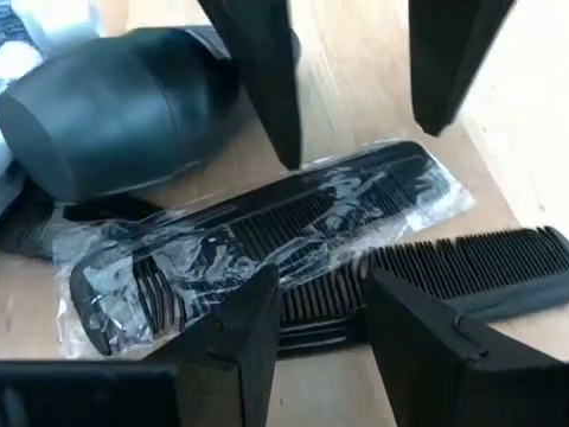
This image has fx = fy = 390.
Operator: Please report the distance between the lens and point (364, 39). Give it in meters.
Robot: 0.168 m
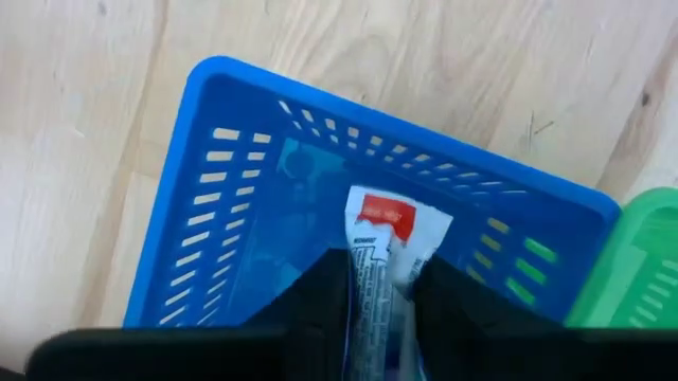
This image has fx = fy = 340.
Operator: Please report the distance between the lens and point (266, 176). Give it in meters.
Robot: 0.150 m
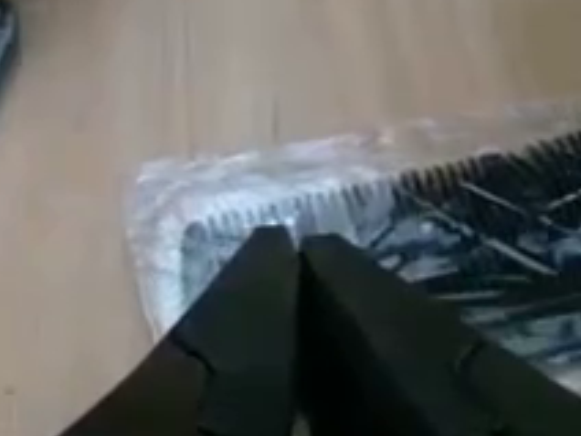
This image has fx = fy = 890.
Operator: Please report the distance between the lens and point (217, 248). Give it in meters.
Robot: 0.107 m
